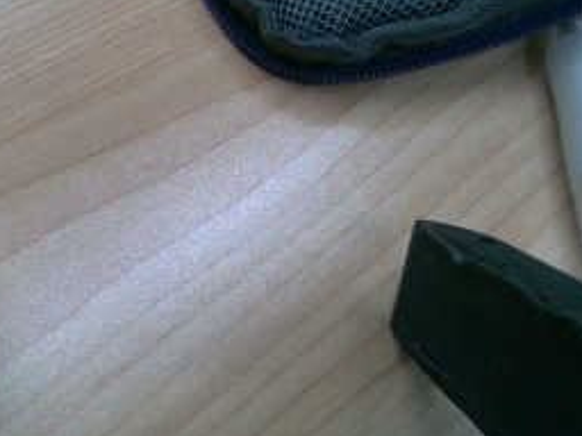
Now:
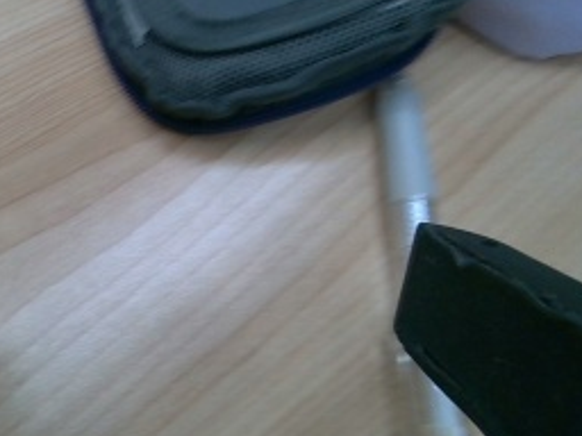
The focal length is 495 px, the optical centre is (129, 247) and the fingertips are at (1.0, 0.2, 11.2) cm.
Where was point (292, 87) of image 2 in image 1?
[455, 22]
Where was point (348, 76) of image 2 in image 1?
[526, 10]
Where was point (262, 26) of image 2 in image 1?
out of view
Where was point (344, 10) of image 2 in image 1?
out of view
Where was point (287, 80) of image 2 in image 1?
[449, 13]
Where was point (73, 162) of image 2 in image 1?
[164, 111]
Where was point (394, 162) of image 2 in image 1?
[579, 124]
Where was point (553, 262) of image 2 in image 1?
out of view
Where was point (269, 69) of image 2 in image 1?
out of view
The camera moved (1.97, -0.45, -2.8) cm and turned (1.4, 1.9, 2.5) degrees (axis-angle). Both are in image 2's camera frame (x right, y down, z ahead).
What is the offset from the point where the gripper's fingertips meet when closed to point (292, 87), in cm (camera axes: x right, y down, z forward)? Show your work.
Match in image 1: (455, 22)
Lens distortion: small
Without the rotation = (455, 22) rotated by (-1.4, -1.9, -2.5) degrees = (419, 28)
Shift in x = 419 - 292 = 127 px
Pixels from centre = 419 - 129 = 290 px
Depth = (focal length * move right - pixels from centre * move ahead) / shift = (495 * 1.97 - 290 * (-2.8)) / 127 = (975.15 - (-812)) / 127 = 1787.15 / 127 = 14.1 cm
Right of the camera = (x - centre x) * depth / focal length = (292 - 129) * 14.1 / 495 = 4.6 cm
Down from the camera = (y - centre y) * depth / focal length = (87 - 247) * 14.1 / 495 = -4.6 cm
Offset = (right, down, depth) - fingertips = (4.6, -4.6, 14.1) - (1.0, 0.2, 11.2) = (3.6, -4.8, 2.9) cm
Is that point where the fingertips would close? no
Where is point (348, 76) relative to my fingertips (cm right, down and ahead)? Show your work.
Match in image 1: (526, 10)
Lens distortion: small
Without the rotation = (526, 10) rotated by (-1.4, -1.9, -2.5) degrees = (485, 14)
Shift in x = 485 - 348 = 137 px
Pixels from centre = 485 - 129 = 356 px
Depth = (focal length * move right - pixels from centre * move ahead) / shift = (495 * 1.97 - 356 * (-2.8)) / 137 = (975.15 - (-996.8)) / 137 = 1971.95 / 137 = 14.4 cm
Right of the camera = (x - centre x) * depth / focal length = (348 - 129) * 14.4 / 495 = 6.4 cm
Down from the camera = (y - centre y) * depth / focal length = (76 - 247) * 14.4 / 495 = -5.0 cm
Offset = (right, down, depth) - fingertips = (6.4, -5.0, 14.4) - (1.0, 0.2, 11.2) = (5.4, -5.2, 3.2) cm
Is that point where the fingertips would close? no
